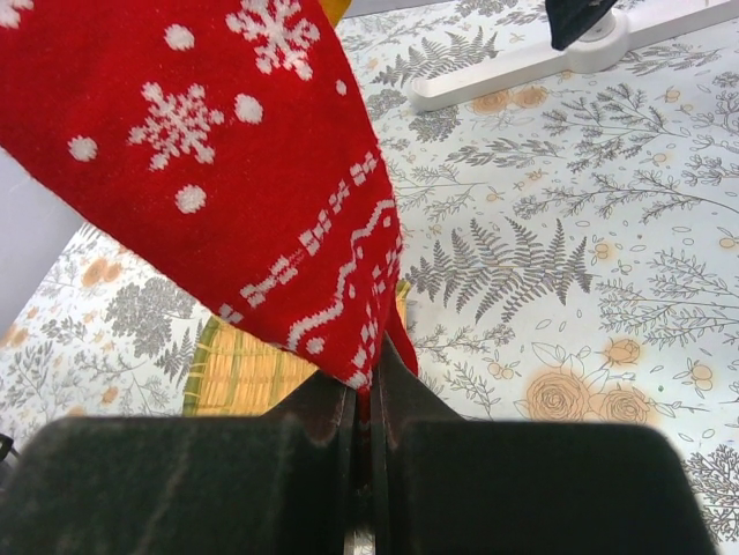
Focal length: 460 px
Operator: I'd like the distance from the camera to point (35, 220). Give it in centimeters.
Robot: That's 68.9 cm.
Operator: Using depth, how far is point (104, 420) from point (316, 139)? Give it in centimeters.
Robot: About 7.5 cm, straight-line.
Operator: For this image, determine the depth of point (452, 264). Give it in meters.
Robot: Somewhere near 0.394 m.
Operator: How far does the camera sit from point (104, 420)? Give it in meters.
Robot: Around 0.035 m.
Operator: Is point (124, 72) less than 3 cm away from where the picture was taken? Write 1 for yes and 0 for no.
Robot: 0
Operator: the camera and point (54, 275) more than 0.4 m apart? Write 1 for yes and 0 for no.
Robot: 1
